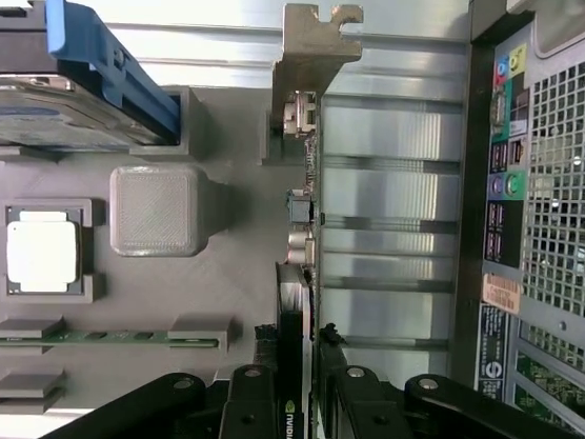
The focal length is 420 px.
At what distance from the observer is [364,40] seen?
0.270m

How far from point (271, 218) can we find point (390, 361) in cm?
12.5

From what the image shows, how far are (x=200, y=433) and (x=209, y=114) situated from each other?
20.7cm

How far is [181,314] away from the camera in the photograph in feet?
0.879

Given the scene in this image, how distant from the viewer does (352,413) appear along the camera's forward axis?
87 millimetres

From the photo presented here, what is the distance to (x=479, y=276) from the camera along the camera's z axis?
0.263m

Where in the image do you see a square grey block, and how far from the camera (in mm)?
(159, 210), 125 mm

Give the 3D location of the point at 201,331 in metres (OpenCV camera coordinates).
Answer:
(-0.055, 0.067, 0.247)

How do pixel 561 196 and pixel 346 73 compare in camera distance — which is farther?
pixel 346 73

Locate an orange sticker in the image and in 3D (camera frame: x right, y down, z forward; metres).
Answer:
(503, 292), at (0.119, 0.041, 0.238)

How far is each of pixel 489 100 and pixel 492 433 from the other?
22.2cm

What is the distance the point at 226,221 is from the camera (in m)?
0.267

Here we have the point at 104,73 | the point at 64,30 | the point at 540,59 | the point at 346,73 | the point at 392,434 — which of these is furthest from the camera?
the point at 346,73

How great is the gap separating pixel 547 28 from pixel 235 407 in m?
0.234

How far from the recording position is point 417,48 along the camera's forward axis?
272 mm

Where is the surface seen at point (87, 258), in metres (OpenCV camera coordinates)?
(-0.130, 0.025, 0.258)

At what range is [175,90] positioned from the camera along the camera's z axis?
0.224 metres

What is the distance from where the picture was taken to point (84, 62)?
4.82 inches

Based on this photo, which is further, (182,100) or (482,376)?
(482,376)
